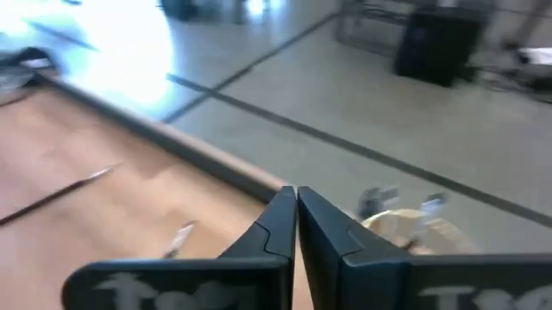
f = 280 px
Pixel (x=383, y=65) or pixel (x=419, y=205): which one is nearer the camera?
Pixel (x=419, y=205)
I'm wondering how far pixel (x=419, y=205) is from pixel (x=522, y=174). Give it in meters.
0.67 metres
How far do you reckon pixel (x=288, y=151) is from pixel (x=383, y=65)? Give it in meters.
1.38 metres
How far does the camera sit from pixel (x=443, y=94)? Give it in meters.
2.08 metres
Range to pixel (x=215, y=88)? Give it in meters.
2.11 metres
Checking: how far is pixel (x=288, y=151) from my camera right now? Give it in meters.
1.63 metres
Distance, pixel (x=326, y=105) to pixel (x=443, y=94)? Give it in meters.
0.92 metres
